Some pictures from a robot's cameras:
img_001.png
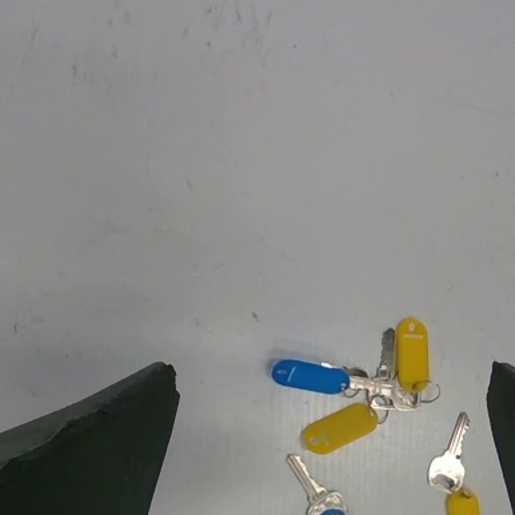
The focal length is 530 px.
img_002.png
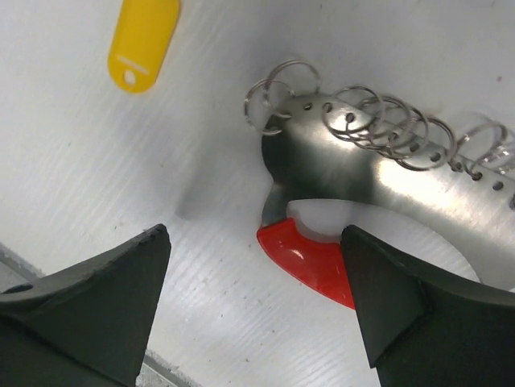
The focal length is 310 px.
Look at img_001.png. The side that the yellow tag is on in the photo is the right.
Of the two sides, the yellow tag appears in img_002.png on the left.
